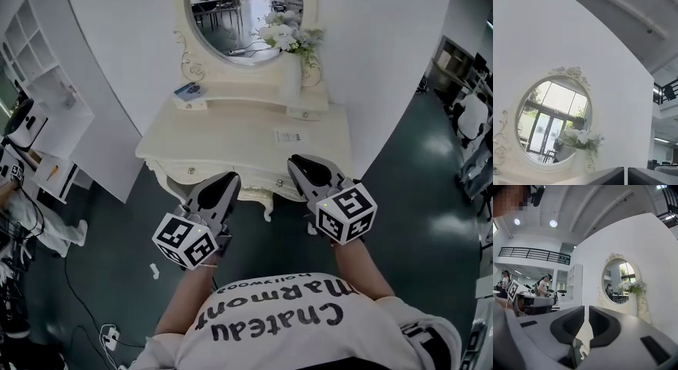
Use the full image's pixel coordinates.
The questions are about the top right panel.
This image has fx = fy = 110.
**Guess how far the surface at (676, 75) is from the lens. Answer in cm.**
Estimated at 424.4 centimeters.

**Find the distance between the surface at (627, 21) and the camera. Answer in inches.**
Maybe 161.8 inches.

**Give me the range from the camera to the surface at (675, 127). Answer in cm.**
278.7 centimeters from the camera.

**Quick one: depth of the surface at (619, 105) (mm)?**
Estimated at 854 millimeters.

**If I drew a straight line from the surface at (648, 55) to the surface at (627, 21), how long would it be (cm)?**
Roughly 183.0 centimeters in a straight line.

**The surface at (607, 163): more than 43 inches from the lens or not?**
Nope

